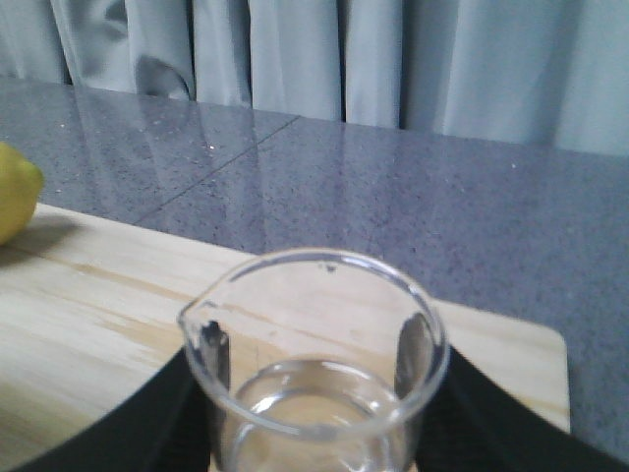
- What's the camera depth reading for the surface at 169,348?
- roughly 0.215 metres
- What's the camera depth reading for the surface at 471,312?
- roughly 0.234 metres
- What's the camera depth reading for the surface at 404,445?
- roughly 0.087 metres
